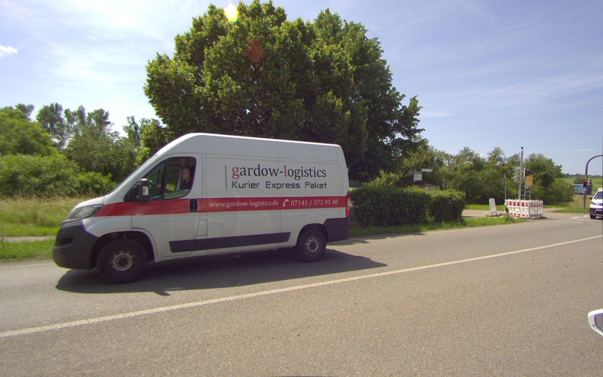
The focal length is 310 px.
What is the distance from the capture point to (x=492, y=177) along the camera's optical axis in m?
35.1

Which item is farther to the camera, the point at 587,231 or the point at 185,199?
the point at 587,231

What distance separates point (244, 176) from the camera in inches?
227

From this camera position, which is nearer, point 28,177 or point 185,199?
point 185,199

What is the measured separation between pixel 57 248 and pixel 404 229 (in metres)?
10.8

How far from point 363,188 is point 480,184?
33.9 metres

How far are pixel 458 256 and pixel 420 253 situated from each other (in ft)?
2.68

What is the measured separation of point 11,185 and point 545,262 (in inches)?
829

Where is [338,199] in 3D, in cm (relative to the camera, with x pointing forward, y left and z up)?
(680, -75, -18)

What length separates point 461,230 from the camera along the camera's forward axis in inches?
469

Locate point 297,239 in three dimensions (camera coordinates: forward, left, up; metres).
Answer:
(6.36, 0.13, -0.97)

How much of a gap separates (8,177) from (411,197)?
1940 cm

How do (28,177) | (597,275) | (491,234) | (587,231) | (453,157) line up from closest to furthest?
(597,275)
(491,234)
(587,231)
(28,177)
(453,157)

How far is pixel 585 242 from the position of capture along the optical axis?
9.25 m

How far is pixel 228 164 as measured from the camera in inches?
267

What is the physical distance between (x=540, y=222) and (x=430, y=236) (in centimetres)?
927

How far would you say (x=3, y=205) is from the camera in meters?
11.5

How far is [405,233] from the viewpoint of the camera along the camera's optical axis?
10978 mm

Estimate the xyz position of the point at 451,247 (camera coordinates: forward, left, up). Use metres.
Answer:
(8.24, -3.93, -1.45)

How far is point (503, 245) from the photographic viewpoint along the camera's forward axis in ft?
27.9

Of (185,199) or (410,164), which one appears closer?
(185,199)

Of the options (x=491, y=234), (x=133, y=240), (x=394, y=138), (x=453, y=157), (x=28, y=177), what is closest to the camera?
(x=133, y=240)

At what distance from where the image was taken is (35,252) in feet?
21.6
